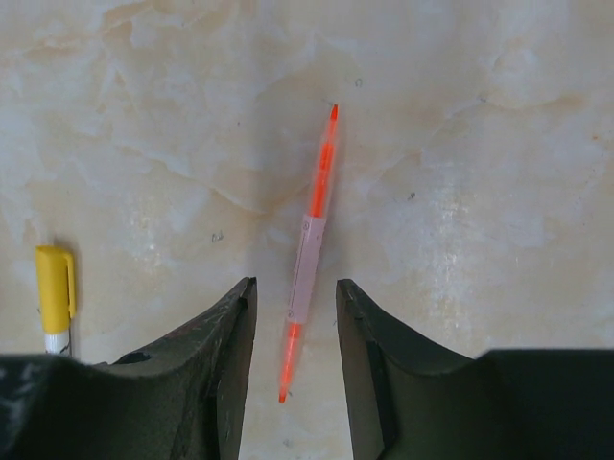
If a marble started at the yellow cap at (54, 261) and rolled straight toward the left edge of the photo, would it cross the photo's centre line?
no
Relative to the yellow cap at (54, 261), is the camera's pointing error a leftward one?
no
